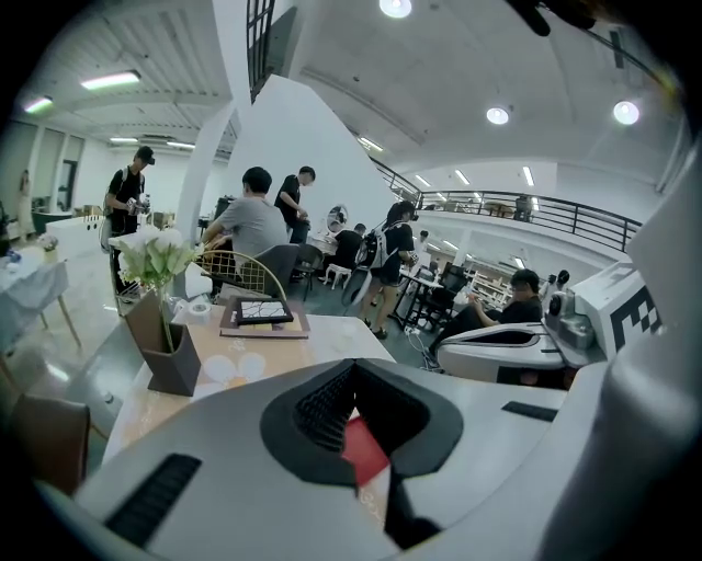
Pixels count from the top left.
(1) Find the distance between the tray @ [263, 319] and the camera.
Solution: It's roughly 0.40 metres from the lens.
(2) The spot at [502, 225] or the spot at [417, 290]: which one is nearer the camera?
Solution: The spot at [417, 290] is in front.
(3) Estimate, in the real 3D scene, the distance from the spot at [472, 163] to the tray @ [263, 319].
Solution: 5.88 metres or so.
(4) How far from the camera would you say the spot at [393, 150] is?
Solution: I'd say 4.23 metres.
